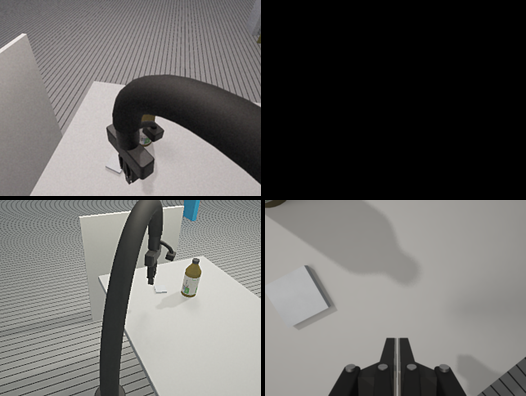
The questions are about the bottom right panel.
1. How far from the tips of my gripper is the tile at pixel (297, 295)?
~14.2cm.
